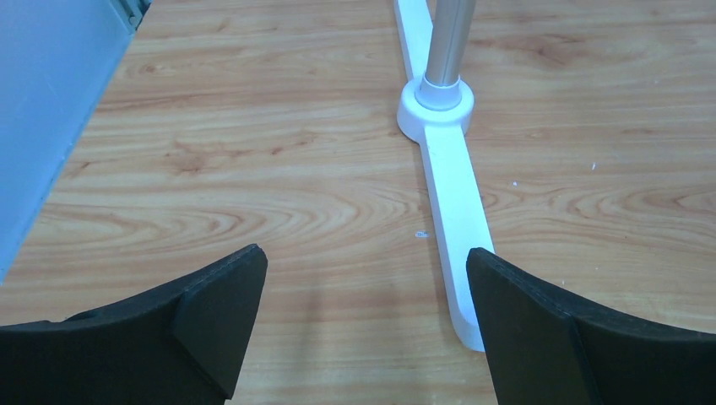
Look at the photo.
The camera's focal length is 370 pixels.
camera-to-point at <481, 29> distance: 372mm.
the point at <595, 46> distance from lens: 349mm.
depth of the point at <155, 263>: 248mm.
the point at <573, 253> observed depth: 237mm.
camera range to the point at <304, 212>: 264mm.
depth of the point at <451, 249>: 220mm.
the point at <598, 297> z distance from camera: 222mm.
